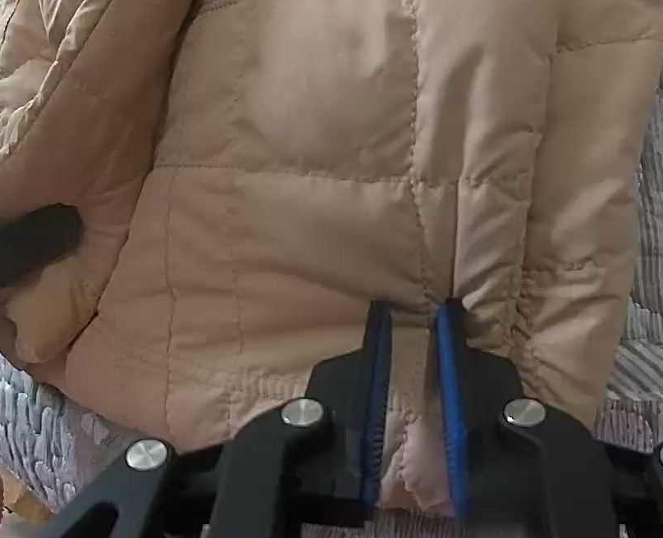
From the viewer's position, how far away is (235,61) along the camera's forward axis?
151 millimetres

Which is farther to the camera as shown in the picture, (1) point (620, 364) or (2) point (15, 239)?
(2) point (15, 239)

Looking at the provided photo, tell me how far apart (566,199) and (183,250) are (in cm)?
11.8

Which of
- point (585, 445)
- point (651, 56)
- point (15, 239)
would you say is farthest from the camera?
point (15, 239)

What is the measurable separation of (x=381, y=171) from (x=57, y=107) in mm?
121

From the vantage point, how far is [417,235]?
0.395ft

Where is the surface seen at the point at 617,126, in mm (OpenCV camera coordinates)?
(69, -34, 104)

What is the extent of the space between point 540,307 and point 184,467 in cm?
8.5

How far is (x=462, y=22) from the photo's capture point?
4.29 inches

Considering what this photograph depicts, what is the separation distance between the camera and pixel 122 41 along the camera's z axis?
15.6 cm

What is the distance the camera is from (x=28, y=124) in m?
0.155

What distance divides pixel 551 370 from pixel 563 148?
2.13 inches

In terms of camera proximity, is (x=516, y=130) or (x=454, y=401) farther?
(x=516, y=130)

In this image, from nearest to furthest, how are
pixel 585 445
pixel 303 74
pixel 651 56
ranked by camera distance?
pixel 585 445
pixel 651 56
pixel 303 74

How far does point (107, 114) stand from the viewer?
167 mm

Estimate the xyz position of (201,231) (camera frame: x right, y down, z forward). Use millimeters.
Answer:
(-42, -11, 157)

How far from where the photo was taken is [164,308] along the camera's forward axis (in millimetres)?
170

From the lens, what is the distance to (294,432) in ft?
0.262

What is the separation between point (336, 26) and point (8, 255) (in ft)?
0.493

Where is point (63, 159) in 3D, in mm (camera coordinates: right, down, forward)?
(-103, -37, 168)

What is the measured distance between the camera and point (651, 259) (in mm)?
115

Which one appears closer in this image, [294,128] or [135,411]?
[294,128]
